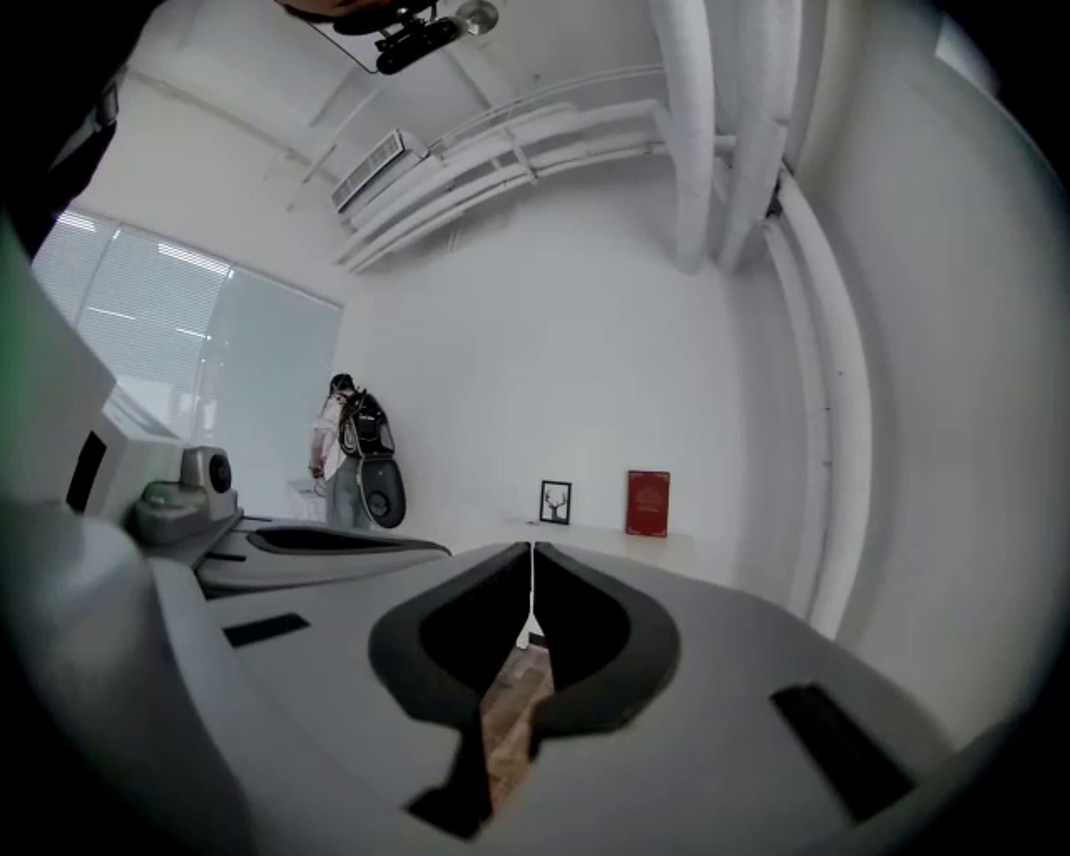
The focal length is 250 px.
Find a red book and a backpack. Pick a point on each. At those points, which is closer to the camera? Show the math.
Red book: at (647, 504), depth ≈ 95.3 cm
Backpack: at (355, 453), depth ≈ 129.2 cm
Comparison: 95.3 < 129.2
Closer to the camera: red book
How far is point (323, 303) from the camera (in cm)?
177.8
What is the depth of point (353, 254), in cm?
177.7
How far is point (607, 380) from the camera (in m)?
1.119
